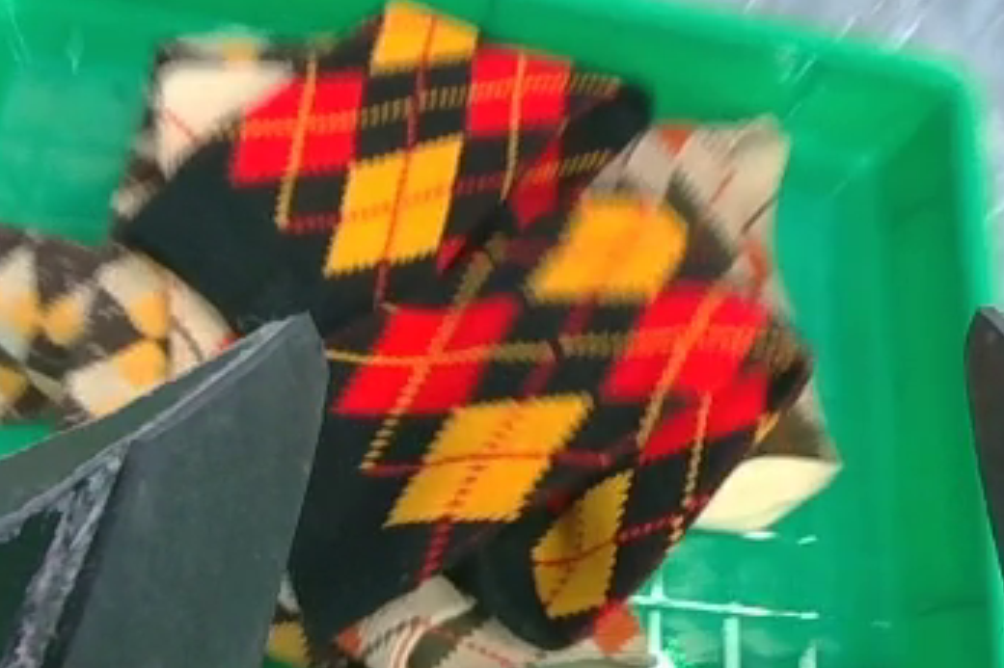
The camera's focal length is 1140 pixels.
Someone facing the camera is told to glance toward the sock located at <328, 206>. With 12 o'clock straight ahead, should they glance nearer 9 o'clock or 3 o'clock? 3 o'clock
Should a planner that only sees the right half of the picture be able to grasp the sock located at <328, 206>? No
